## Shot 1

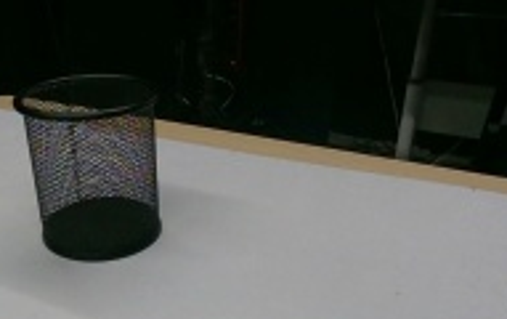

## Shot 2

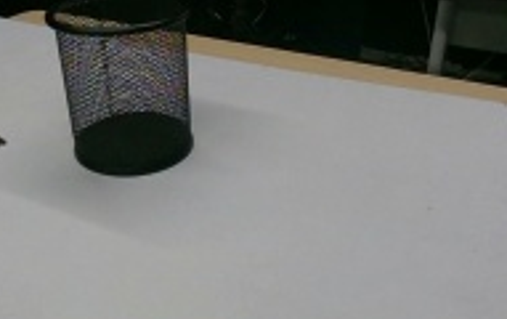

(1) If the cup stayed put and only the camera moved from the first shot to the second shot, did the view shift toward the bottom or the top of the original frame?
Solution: the bottom
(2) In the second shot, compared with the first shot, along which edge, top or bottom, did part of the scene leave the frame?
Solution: top
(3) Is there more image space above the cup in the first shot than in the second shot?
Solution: yes
